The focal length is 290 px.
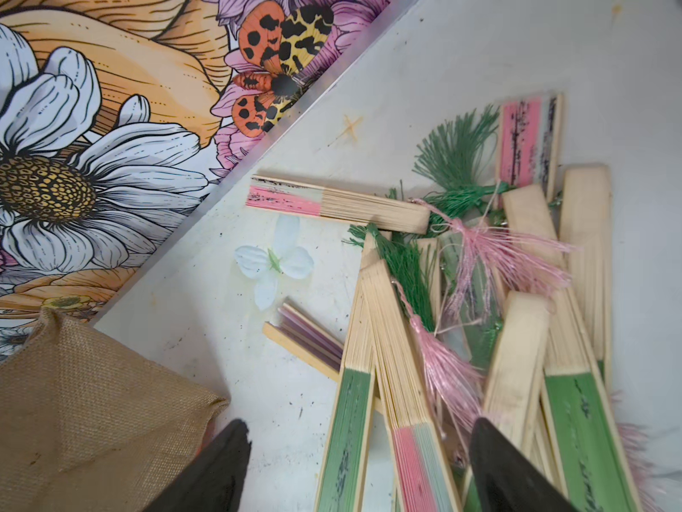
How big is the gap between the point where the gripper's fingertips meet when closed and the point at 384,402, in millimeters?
103

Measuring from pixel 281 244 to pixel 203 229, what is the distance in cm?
14.9

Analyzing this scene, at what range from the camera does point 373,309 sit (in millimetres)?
209

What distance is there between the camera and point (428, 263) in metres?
0.208

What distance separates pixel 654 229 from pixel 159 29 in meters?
0.376

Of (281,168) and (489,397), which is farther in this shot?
(281,168)

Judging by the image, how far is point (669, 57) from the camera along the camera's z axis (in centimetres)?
15.6

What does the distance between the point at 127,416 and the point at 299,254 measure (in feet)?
0.683

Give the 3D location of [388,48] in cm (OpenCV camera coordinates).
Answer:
(4.4, -17.5, 26.4)

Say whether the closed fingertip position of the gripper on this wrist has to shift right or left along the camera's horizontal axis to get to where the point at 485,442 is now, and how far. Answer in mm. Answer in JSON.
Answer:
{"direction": "right", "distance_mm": 35}

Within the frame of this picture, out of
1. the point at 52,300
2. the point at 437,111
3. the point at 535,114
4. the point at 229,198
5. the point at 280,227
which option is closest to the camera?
the point at 535,114

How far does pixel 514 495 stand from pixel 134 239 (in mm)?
534

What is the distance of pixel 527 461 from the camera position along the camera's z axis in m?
0.068

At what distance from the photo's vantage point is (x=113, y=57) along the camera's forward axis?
0.845 ft

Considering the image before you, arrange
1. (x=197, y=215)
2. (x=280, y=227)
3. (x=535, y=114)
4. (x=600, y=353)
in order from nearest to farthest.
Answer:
(x=600, y=353) < (x=535, y=114) < (x=280, y=227) < (x=197, y=215)

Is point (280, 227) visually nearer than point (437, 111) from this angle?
No

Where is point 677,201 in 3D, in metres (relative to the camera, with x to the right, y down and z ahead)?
(0.186, -0.028, 0.147)

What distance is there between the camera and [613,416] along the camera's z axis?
139mm

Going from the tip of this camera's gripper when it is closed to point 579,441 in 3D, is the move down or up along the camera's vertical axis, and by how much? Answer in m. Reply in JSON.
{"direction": "down", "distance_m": 0.038}

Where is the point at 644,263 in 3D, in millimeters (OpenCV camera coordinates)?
(173, 4, 152)

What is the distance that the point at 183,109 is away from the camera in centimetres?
31.5

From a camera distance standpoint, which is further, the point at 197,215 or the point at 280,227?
the point at 197,215

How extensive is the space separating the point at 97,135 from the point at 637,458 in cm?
48.8

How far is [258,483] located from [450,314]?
0.259 meters

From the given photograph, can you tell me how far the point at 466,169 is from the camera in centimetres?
21.3

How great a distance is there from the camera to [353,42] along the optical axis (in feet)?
1.016

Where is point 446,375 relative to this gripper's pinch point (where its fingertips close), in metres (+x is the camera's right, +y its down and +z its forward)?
(0.061, 0.018, 0.085)
